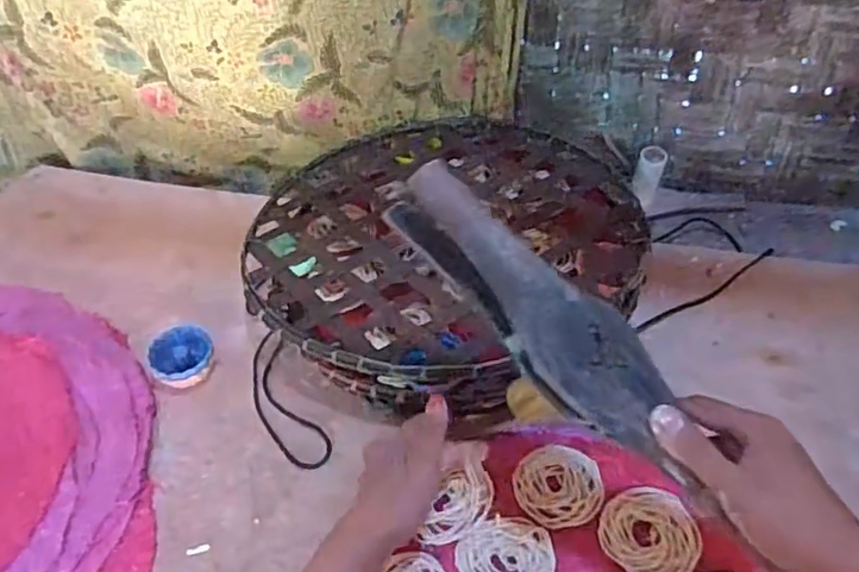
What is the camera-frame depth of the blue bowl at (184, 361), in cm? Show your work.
Edges: (146, 354), (214, 354)
Actual size across the view ≈ 6.7 cm
Size in the image = 214 - 146 = 68 px
Focal length ≈ 680 px
Depth = focal length × actual size / size in the image = 680 × 6.7 / 68 = 67.0 cm
